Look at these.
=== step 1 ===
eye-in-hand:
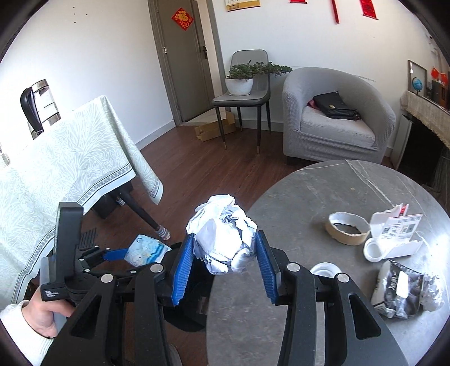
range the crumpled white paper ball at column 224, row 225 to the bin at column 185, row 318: 63.6cm
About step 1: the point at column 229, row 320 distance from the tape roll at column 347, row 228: 17.6cm
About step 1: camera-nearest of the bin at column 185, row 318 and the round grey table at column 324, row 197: the round grey table
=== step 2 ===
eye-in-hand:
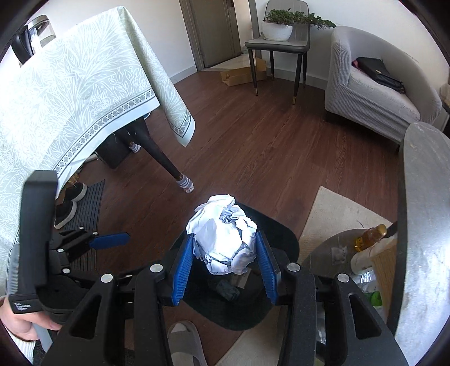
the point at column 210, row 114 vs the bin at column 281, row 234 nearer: the bin at column 281, row 234
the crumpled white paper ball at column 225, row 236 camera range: 10.5cm
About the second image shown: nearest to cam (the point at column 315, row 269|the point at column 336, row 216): the point at column 315, row 269
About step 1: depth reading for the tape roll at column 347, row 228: 17.7cm
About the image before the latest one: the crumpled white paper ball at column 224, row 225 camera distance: 10.9cm
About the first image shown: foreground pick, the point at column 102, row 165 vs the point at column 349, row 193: the point at column 349, row 193
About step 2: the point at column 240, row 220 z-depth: 11.2cm
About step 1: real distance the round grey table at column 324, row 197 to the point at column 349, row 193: 5.0cm
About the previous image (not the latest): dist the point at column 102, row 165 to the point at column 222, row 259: 49.7cm
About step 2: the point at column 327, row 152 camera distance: 74.9cm
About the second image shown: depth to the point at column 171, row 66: 147.3cm
